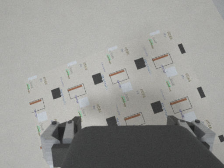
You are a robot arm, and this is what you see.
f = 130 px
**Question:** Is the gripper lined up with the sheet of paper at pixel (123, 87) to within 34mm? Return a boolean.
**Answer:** True

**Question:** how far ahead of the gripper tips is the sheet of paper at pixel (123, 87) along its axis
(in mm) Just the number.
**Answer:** 92

